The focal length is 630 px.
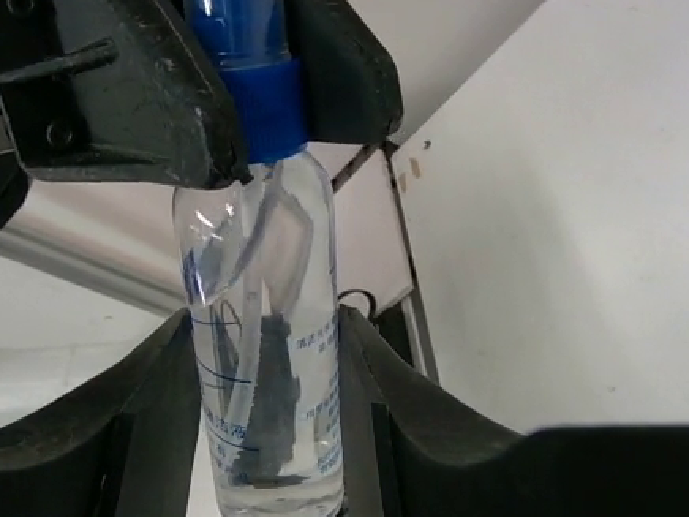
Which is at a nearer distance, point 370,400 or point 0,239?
point 370,400

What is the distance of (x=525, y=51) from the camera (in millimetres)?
523

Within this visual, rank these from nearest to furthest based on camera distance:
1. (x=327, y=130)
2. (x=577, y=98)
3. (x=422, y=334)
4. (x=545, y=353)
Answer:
(x=327, y=130) → (x=545, y=353) → (x=577, y=98) → (x=422, y=334)

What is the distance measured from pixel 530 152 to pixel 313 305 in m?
0.389

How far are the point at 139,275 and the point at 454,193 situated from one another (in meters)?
0.391

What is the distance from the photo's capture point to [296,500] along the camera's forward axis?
13.3cm

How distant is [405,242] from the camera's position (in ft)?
1.828

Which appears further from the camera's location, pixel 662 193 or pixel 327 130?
pixel 662 193

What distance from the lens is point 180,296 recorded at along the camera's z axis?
74.3 cm

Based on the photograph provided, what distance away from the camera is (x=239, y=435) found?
128mm

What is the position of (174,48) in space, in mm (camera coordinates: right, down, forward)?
(-26, -32, 92)

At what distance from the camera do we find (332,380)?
131 millimetres

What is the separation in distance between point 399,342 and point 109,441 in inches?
17.49

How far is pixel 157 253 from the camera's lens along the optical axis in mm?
744

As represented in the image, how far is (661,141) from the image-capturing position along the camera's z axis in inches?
15.07

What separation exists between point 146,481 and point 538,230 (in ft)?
1.270

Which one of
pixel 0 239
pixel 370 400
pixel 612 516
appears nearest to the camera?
pixel 612 516

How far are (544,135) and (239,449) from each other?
398mm

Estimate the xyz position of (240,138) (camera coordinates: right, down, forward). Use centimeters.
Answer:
(-1.5, -1.8, 9.1)

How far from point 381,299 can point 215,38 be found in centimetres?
45.7

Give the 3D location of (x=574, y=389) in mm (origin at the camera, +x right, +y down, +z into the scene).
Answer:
(130, 74, 367)

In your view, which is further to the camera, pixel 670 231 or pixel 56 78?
pixel 670 231

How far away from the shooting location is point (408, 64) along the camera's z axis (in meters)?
0.605
